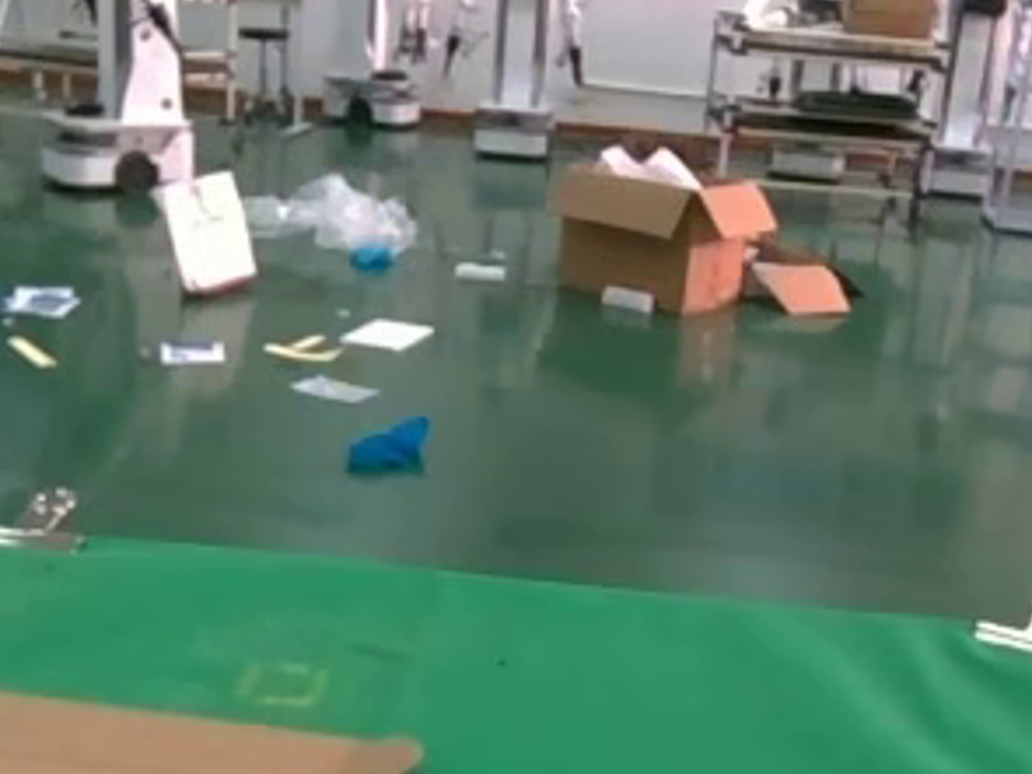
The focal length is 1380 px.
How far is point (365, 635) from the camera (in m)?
0.732
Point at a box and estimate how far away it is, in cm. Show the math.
Position in the image: (666, 243)
Opposite edges: (564, 233), (745, 251)
Apparent size = sqrt((745 - 564)^2 + (251 - 233)^2) = 182 px
Physical size: about 58.9 cm
Depth = focal length * physical size / apparent size = 1380 * 58.9 / 182 = 446.6 cm
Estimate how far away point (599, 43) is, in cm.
647.1
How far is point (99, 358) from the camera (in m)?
3.538
